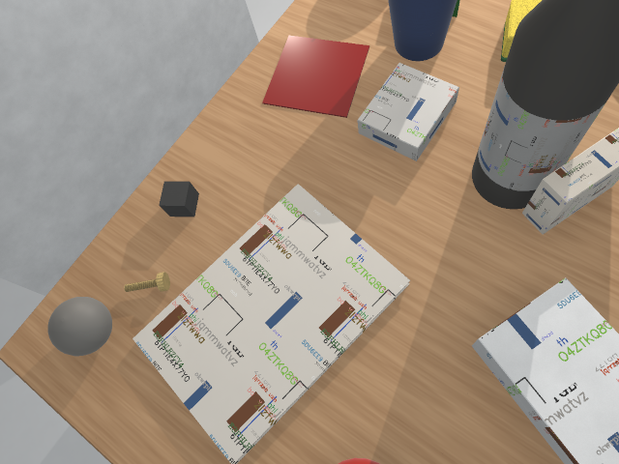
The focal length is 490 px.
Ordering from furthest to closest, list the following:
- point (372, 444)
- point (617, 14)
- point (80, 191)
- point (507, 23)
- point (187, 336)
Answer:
point (80, 191) → point (507, 23) → point (187, 336) → point (372, 444) → point (617, 14)

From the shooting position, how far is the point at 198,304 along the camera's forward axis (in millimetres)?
481

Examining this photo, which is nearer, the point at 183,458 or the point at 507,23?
the point at 183,458

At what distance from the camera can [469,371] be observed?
1.415 feet

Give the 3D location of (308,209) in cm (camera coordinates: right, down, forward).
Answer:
(-0.2, -2.3, 50.2)

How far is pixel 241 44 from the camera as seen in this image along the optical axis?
113.7 cm

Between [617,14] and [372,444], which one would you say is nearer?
[617,14]

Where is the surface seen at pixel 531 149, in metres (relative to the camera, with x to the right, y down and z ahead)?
(0.175, -0.065, 0.384)

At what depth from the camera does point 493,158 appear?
42.8 centimetres

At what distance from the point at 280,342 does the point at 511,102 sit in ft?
0.927

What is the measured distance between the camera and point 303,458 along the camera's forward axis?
1.393ft

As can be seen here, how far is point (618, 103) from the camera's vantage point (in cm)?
50.8

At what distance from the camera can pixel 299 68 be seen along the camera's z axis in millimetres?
586

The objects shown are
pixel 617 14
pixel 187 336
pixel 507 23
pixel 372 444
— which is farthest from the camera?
pixel 507 23

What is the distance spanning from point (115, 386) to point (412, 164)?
37.4 cm

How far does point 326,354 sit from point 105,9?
695mm

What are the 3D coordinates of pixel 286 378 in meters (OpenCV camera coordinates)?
(-0.021, 0.133, 0.441)

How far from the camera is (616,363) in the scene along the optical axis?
1.257 feet

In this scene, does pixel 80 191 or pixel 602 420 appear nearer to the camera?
pixel 602 420

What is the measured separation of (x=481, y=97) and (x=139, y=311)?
1.417 feet

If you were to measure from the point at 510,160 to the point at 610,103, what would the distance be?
19.1 cm

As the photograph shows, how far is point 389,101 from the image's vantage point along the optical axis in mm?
520

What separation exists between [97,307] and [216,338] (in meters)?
0.117
